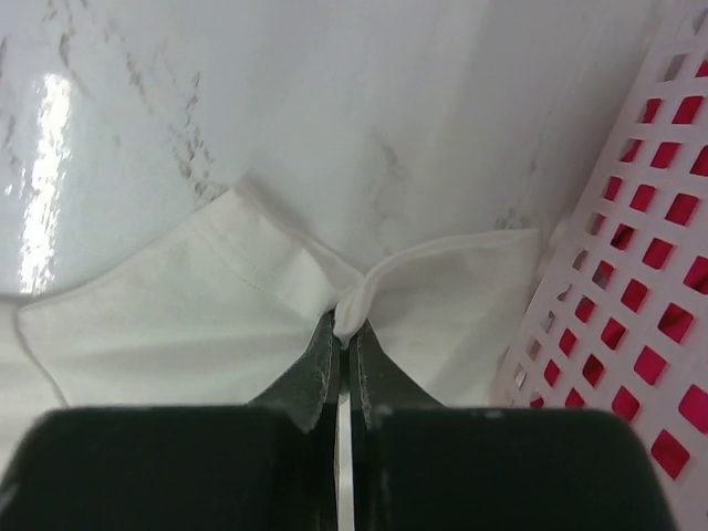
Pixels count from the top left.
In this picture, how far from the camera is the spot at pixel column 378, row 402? ~7.8 cm
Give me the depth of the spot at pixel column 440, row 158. ~13.8 cm
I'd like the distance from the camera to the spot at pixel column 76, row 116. ~11.5 cm
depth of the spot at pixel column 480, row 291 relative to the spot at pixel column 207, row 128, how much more ~3.5 cm
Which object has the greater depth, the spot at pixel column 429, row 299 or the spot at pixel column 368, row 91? the spot at pixel column 429, row 299
